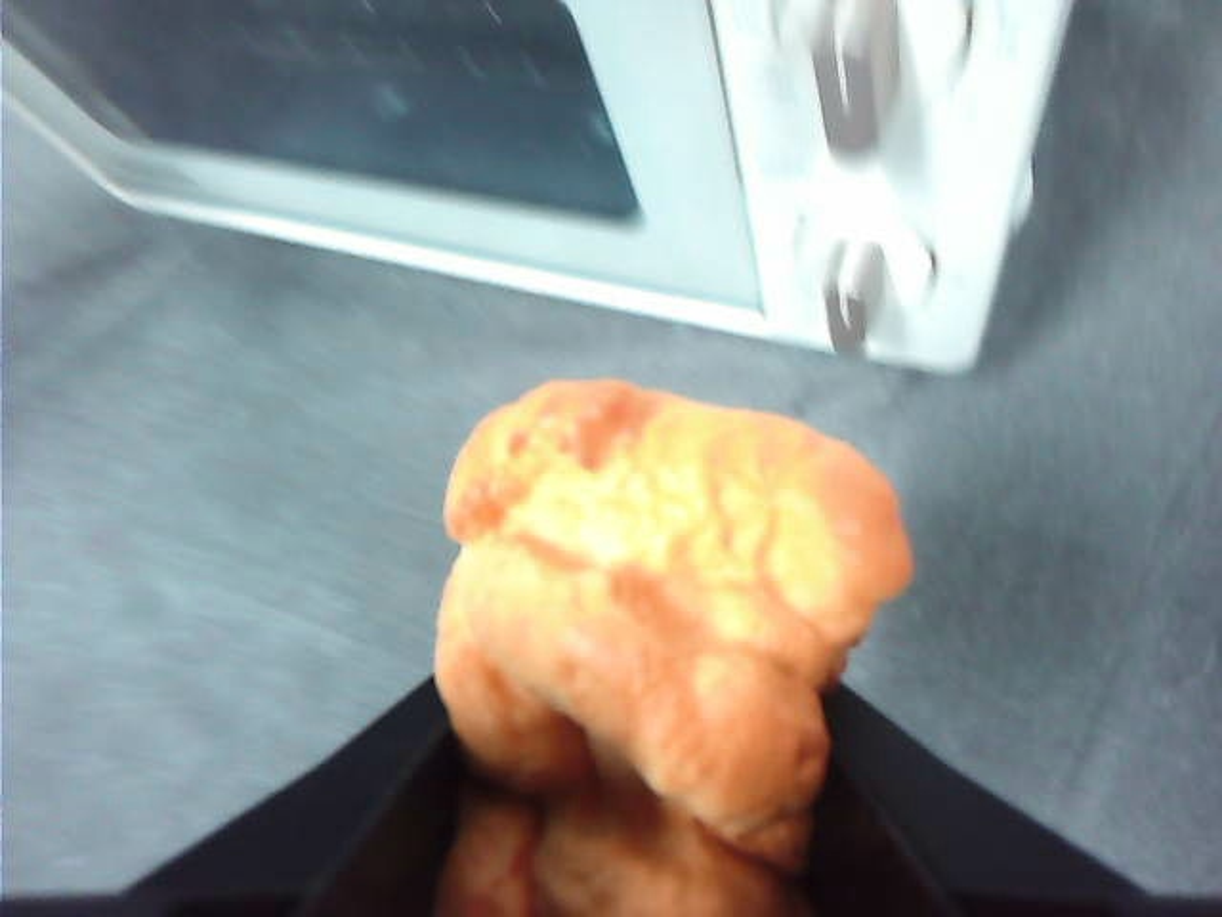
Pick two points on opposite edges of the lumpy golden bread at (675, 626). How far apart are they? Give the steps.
True span: about 4.7 cm
Edges: (439, 614), (861, 637)
Apparent span = sqrt((861 - 439)^2 + (637 - 614)^2) = 423 px
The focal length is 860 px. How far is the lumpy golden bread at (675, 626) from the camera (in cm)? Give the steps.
Depth = focal length * true span / apparent span = 860 * 4.7 / 423 = 9.6 cm
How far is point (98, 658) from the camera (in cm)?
33.5
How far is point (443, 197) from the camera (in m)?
0.30
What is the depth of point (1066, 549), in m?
0.27
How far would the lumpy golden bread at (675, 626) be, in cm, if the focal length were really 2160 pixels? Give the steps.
Depth = focal length * true span / apparent span = 2160 * 4.7 / 423 = 24.0 cm
